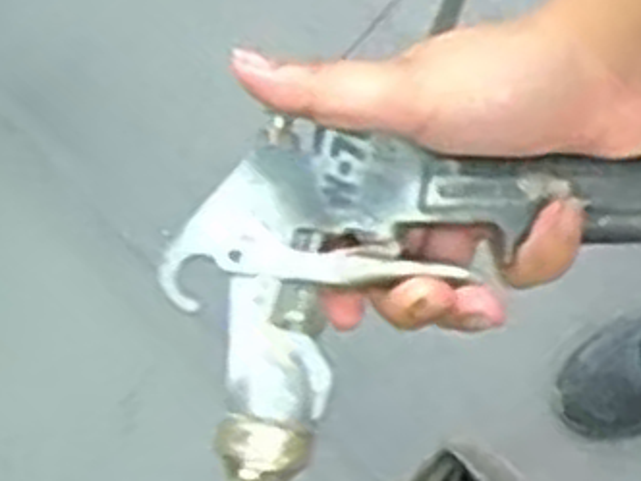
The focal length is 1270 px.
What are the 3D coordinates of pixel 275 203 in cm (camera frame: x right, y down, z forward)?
(-1.4, -1.2, 40.2)

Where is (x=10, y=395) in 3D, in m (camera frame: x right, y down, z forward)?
(-0.322, 0.160, 1.376)

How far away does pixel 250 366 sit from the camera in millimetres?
405

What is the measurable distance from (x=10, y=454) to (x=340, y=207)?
1025 mm

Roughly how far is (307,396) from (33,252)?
1.057m

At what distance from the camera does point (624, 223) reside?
0.408 m

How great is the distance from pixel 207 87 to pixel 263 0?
0.375ft

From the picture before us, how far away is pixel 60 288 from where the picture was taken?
4.601ft

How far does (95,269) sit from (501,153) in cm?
104.7

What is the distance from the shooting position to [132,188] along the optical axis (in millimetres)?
1425

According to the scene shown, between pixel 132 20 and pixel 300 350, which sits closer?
pixel 300 350

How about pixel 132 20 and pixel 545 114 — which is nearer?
pixel 545 114

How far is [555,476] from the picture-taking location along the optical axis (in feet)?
3.986

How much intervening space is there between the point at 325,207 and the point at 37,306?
1.043 metres

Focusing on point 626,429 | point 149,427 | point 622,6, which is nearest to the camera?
point 622,6

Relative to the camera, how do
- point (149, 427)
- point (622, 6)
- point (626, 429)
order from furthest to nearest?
point (149, 427) > point (626, 429) > point (622, 6)

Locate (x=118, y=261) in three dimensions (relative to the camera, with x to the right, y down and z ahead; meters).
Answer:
(-0.216, 0.022, 1.403)

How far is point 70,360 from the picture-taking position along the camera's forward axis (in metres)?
1.376

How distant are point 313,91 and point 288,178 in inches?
1.14

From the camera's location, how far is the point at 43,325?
4.569 feet

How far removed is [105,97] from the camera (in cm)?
144.2

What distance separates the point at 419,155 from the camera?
0.406m

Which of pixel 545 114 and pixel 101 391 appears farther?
pixel 101 391
